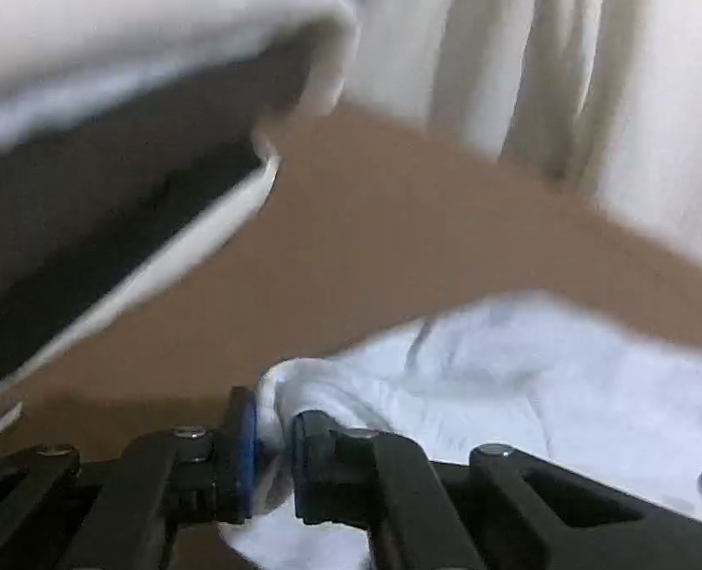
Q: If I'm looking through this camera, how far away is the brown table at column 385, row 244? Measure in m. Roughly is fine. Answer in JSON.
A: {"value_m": 0.45}
